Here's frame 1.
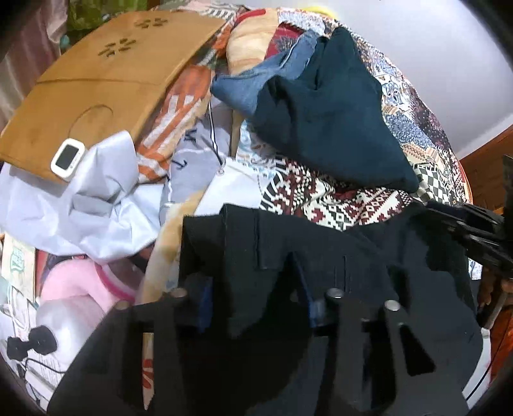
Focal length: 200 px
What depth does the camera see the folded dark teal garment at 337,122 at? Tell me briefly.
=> I'd say 221 millimetres.
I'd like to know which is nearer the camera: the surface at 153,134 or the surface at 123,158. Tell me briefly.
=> The surface at 123,158 is closer to the camera.
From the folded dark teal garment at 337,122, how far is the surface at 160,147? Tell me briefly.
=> They're about 231 millimetres apart.
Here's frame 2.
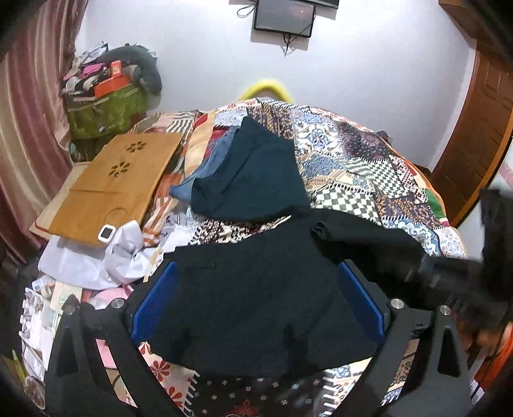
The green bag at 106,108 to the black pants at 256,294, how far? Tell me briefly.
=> About 1424 millimetres.
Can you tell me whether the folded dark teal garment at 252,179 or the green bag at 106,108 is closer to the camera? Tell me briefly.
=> The folded dark teal garment, I think.
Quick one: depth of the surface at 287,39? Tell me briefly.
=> About 1017 millimetres.
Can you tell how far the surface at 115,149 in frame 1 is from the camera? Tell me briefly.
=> Looks like 149 millimetres.
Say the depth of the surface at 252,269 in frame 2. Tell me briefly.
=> 258 millimetres, roughly.
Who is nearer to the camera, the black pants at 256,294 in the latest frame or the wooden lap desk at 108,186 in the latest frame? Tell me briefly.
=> It's the black pants.
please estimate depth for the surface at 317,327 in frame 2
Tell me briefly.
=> About 179 millimetres from the camera.
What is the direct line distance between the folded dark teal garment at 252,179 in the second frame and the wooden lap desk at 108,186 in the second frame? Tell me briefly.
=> Approximately 420 millimetres.
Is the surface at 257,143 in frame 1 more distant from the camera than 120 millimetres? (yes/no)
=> yes
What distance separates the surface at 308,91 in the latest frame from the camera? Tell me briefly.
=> Its depth is about 1328 millimetres.
